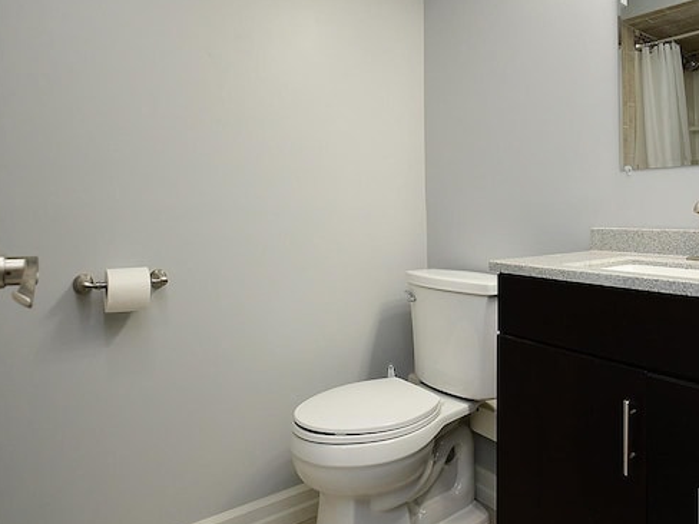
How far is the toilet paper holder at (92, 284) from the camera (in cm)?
141.4
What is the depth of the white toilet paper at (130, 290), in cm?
142.5
